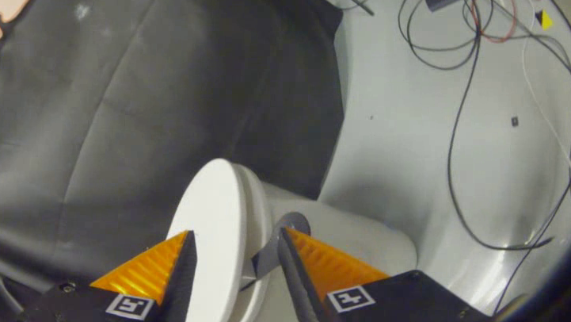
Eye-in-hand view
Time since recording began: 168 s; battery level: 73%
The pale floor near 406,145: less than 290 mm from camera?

Nope

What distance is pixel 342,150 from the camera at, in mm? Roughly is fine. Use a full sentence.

The z-distance from the camera to pixel 342,150 is 645 mm.

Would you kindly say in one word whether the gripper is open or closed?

Open

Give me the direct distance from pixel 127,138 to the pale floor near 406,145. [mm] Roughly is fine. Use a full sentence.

Measured in 3D, the distance from pixel 127,138 to the pale floor near 406,145 is 575 mm.

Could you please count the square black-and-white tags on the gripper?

There are two square black-and-white tags on the gripper.

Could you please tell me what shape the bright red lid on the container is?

The lid is white, and round.

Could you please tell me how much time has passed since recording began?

It has been 168 seconds since recording began.

